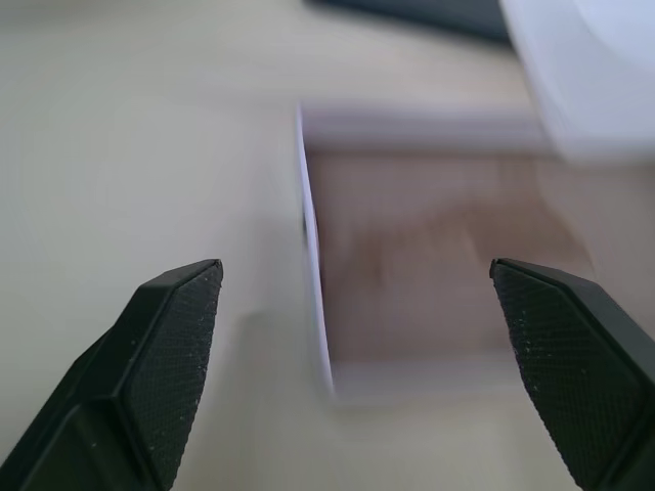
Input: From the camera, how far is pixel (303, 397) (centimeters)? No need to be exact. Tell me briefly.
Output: 10 centimetres.
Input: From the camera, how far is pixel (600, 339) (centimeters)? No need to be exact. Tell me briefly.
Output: 6 centimetres.
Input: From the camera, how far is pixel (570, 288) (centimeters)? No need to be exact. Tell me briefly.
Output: 7 centimetres.
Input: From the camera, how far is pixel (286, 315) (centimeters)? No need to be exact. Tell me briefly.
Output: 12 centimetres.
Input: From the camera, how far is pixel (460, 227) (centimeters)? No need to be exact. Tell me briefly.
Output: 15 centimetres.
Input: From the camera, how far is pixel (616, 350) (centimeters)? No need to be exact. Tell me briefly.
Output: 6 centimetres.
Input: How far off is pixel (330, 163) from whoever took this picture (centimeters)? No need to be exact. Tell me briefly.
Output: Roughly 15 centimetres from the viewpoint.
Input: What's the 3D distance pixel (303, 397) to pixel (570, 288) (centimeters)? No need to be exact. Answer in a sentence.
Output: I'd say 7 centimetres.
